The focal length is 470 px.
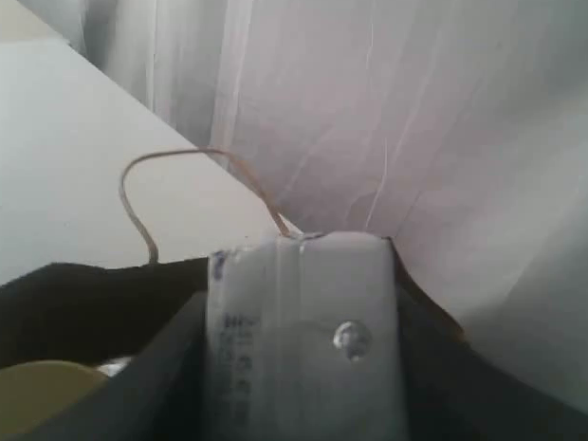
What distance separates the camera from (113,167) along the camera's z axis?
0.702m

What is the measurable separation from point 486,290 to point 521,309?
4.5 cm

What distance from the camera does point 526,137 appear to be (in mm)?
524

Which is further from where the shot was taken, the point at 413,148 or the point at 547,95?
the point at 413,148

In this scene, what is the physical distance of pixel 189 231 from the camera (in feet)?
2.087

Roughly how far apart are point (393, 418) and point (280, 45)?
28.64 inches

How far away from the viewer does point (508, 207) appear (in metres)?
0.564

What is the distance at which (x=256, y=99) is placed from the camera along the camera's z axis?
80.6 cm

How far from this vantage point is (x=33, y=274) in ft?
0.645

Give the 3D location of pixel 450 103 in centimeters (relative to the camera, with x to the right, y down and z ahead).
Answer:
(19.1, -14.3, 57.0)

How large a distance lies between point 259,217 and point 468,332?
1.092ft

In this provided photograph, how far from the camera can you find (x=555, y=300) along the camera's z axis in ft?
1.812

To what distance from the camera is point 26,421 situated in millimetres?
135

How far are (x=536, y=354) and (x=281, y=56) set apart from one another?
551 mm

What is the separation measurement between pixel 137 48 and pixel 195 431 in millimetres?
1071

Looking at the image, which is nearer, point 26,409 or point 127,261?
point 26,409

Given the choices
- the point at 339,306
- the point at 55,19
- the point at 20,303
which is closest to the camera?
the point at 339,306

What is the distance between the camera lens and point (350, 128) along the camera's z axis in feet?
2.257

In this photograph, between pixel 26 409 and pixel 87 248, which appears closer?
pixel 26 409

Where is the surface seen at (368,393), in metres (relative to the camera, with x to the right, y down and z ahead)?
(0.011, 0.027, 0.074)

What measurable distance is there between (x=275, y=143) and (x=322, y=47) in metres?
0.195

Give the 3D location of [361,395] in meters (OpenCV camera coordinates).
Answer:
(0.010, 0.027, 0.073)

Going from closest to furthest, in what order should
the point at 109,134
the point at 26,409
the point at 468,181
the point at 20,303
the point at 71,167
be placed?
the point at 26,409 → the point at 20,303 → the point at 468,181 → the point at 71,167 → the point at 109,134
